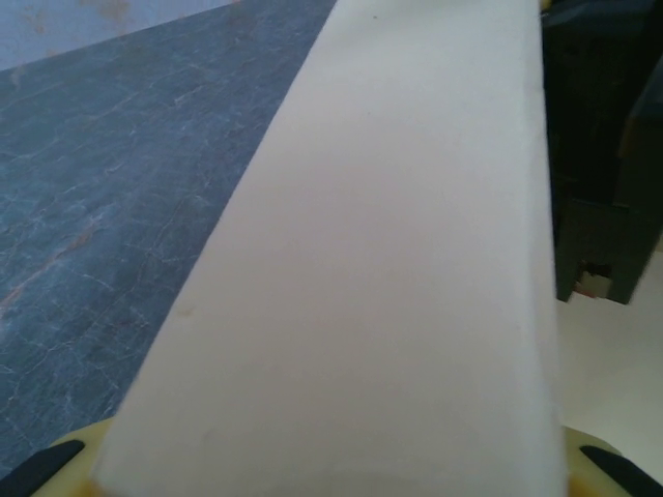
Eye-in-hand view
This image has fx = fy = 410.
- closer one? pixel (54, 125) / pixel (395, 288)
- Pixel (395, 288).
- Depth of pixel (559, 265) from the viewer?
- Around 0.109 m.
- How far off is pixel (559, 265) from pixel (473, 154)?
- Around 0.052 m.
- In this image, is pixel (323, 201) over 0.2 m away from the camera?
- Nope.
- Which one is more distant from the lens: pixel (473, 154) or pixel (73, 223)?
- Pixel (73, 223).
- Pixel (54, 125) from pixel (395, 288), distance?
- Around 0.349 m.
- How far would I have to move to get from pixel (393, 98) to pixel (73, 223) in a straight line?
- Around 0.233 m.
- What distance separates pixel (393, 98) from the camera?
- Around 0.094 m.
